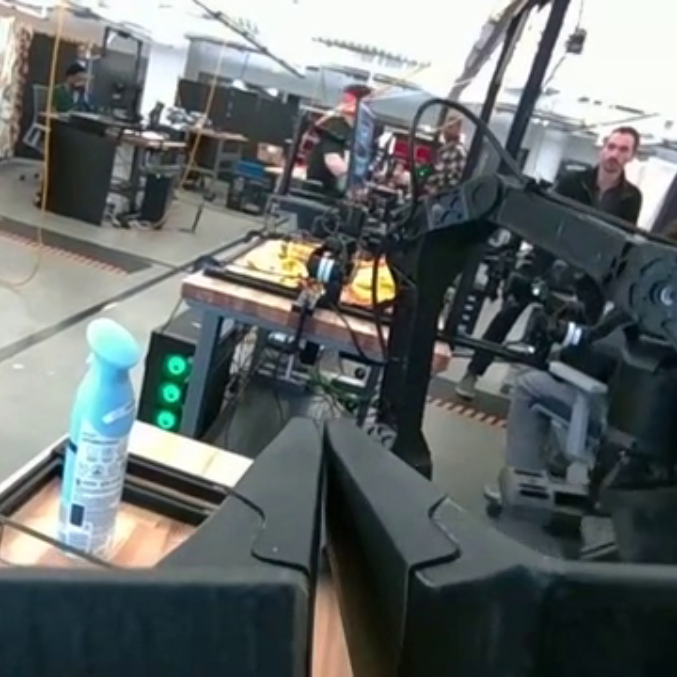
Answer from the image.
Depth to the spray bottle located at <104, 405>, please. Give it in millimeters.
roughly 567 mm
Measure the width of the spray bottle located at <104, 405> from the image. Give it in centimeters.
roughly 5.5 cm
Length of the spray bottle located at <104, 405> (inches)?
roughly 9.2 in
